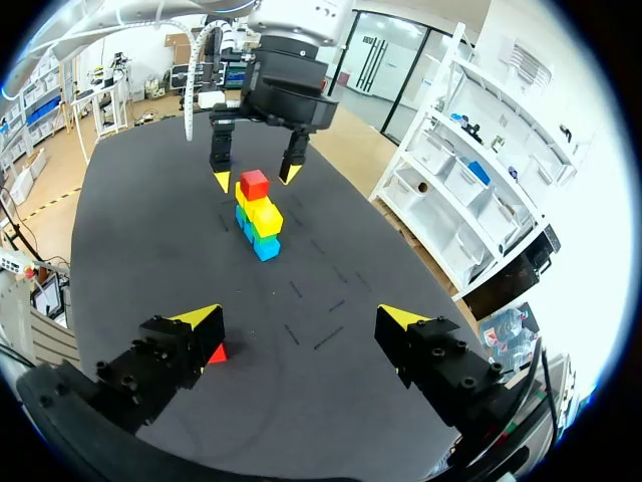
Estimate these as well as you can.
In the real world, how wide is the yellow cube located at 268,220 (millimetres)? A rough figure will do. I'd put it at 41 millimetres.
